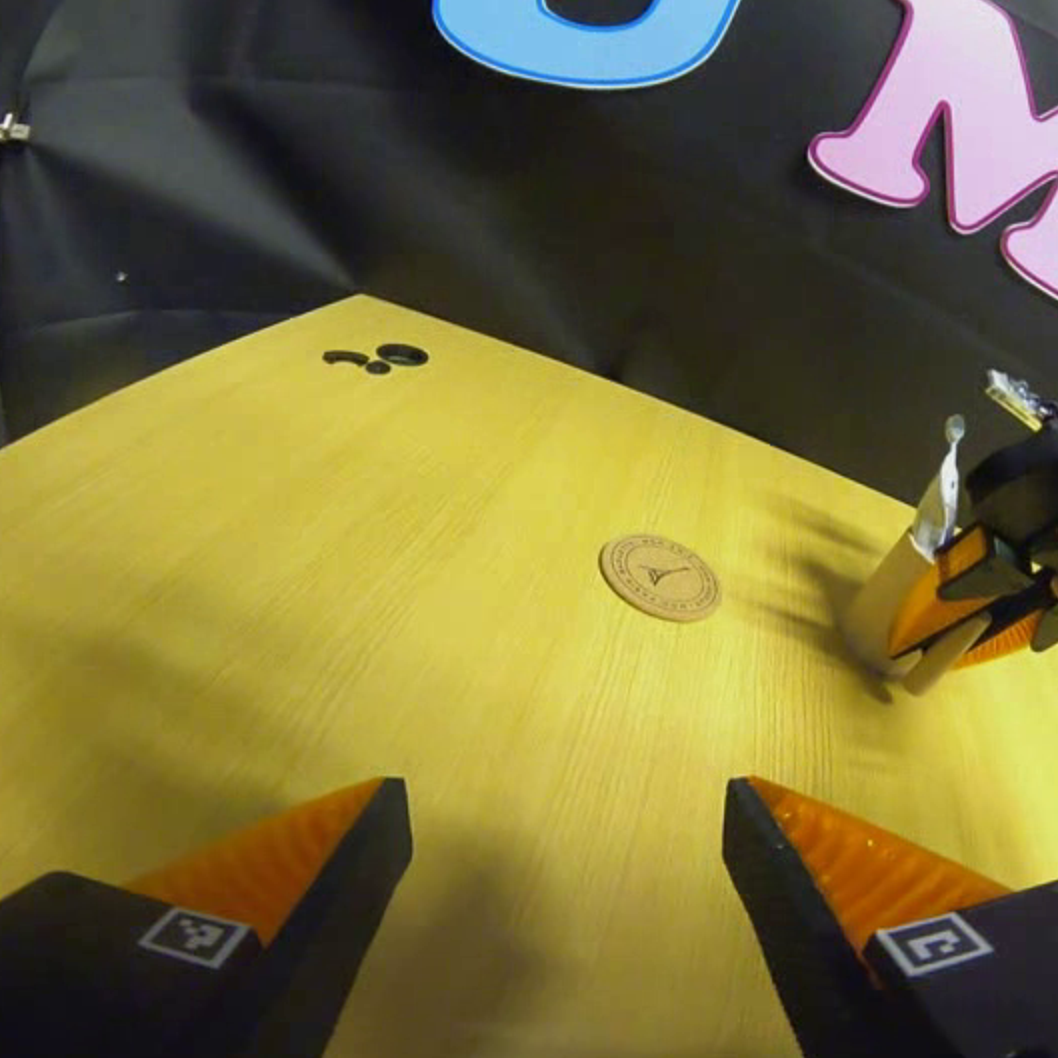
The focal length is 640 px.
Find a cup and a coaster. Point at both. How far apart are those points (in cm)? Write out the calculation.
Cup: pixel (875, 605), depth ≈ 41.6 cm
Coaster: pixel (661, 577), depth ≈ 42.5 cm
Gap in the image plane ≈ 15.6 cm
Depth gap = 42.5 - 41.6 = 0.9 cm
Distance = sqrt(gap in the image plane^2 + depth gap^2) = sqrt(15.6^2 + 0.9^2) = 15.6 cm
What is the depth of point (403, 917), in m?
0.188
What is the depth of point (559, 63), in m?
0.460
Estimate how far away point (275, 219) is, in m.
0.595
